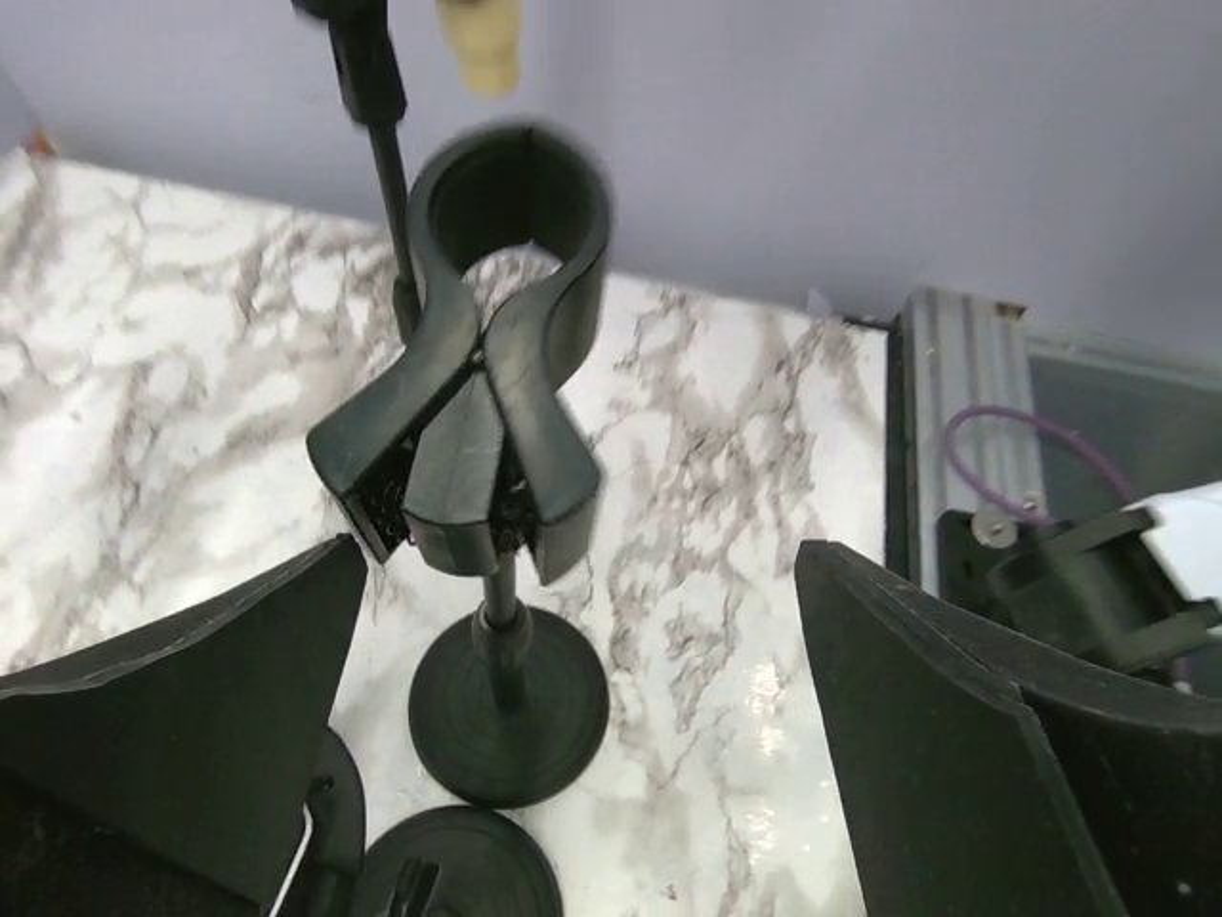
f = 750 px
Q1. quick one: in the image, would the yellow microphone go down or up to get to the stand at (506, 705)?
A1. Down.

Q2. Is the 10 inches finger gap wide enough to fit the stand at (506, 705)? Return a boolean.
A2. True

